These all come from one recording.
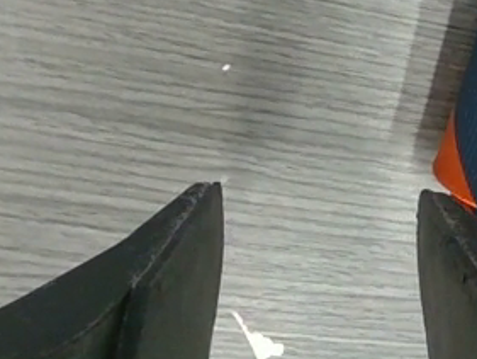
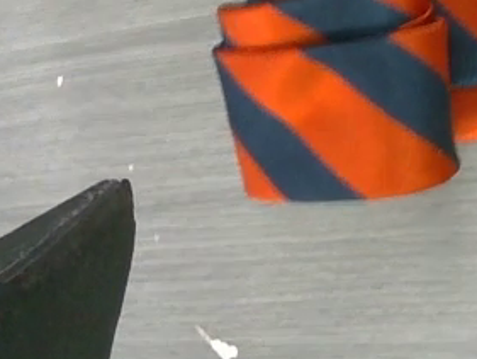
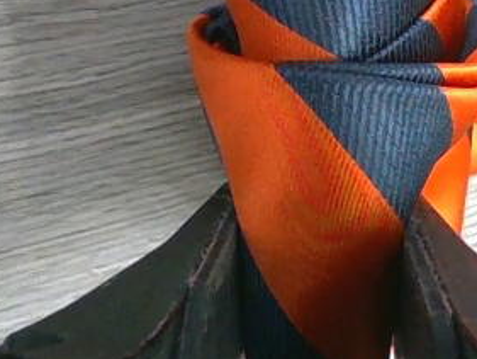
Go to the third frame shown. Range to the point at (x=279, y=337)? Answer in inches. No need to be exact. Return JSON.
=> {"value_in": 5}
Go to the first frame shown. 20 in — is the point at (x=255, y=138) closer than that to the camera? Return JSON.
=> {"value": true}
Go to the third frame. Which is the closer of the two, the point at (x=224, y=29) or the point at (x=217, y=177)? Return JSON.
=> {"value": "point at (x=224, y=29)"}
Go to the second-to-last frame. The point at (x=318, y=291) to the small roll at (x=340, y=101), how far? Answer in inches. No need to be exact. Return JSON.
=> {"value_in": 4}
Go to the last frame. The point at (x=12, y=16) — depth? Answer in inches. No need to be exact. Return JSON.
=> {"value_in": 6}
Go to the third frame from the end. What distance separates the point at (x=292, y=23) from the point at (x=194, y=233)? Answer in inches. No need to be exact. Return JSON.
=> {"value_in": 3}
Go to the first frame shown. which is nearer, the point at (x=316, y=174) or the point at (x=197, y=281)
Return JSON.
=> {"value": "point at (x=197, y=281)"}
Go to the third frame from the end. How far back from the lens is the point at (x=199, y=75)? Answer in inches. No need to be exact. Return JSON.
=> {"value_in": 7}
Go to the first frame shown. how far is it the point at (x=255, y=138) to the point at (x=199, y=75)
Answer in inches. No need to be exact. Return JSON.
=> {"value_in": 1}
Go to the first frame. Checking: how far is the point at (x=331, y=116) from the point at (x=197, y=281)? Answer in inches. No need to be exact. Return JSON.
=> {"value_in": 3}
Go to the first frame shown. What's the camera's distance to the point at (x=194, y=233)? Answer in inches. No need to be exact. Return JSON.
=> {"value_in": 5}
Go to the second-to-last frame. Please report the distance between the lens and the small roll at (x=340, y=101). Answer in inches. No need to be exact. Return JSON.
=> {"value_in": 8}
